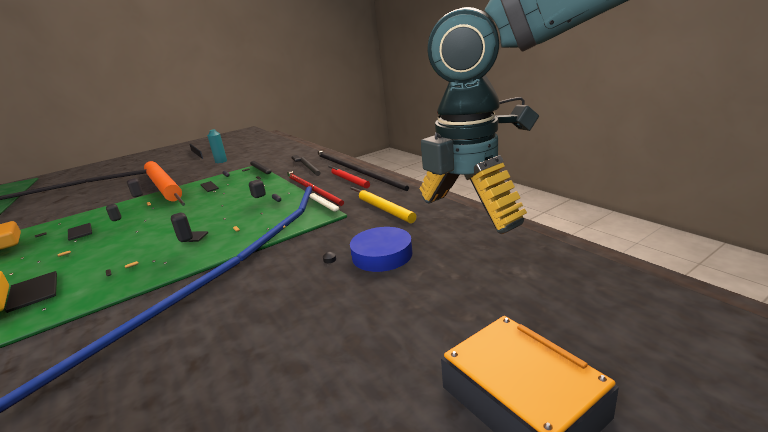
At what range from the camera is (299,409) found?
2.038ft

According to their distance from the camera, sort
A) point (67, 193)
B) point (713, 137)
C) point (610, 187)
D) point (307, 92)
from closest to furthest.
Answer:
point (67, 193)
point (713, 137)
point (610, 187)
point (307, 92)

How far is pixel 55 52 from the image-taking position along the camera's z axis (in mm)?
2862

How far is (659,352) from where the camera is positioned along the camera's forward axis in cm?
64.4

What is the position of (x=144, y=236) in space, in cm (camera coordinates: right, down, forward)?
(-67.3, 5.8, 121.4)

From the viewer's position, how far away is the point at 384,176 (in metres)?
1.485

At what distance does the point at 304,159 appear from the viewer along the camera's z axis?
1.710m

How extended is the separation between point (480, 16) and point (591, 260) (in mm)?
641

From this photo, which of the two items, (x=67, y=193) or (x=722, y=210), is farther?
(x=722, y=210)

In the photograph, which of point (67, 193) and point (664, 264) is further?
point (664, 264)

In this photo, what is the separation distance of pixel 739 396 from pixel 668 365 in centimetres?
8.2

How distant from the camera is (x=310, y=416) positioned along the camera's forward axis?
0.608 meters

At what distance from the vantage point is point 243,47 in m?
3.517

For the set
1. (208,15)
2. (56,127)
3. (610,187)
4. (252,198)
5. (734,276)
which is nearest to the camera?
(252,198)

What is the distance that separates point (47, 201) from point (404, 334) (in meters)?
1.618

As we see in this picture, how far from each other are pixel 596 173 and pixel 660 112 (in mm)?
532

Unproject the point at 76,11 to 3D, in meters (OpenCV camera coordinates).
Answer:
(-2.037, -1.355, 2.863)

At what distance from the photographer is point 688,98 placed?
2.210 m

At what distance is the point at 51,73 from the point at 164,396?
10.328 feet

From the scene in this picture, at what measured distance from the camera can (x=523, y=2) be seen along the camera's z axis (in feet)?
1.314

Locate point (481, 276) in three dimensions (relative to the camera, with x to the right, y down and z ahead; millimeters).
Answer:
(197, 122, 875)

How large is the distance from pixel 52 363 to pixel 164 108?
2976 mm

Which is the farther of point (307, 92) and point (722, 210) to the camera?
point (307, 92)
